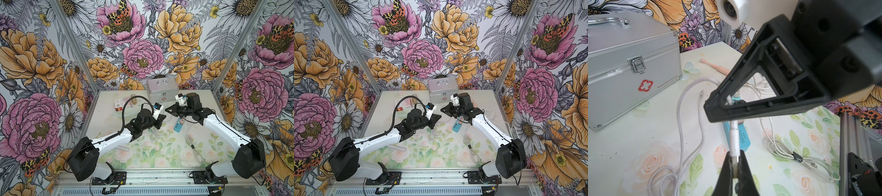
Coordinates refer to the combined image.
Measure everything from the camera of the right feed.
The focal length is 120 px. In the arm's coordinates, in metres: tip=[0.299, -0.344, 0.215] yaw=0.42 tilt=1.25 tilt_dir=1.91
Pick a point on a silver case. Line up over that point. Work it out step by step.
Silver case: at (618, 63)
Spot straight below the gripper: (736, 157)
Error right in the picture ≈ -0.231 m
Error up in the picture ≈ 0.177 m
Picture right, in the arm's axes = (cos(yaw), sin(yaw)) = (cos(0.42), sin(0.42)) = (0.913, 0.408)
Picture up, in the arm's axes = (-sin(yaw), cos(yaw)) = (-0.408, 0.913)
Move = error right × picture right + error up × picture up = -0.231 × (0.913, 0.408) + 0.177 × (-0.408, 0.913) = (-0.283, 0.067) m
New position = tip + move = (0.299, -0.344) + (-0.283, 0.067) = (0.016, -0.277) m
Length of the move = √((-0.283)² + 0.067²) = 0.291 m
Already lined up (within 0.02 m)? 0.291 ≥ 0.02, so no
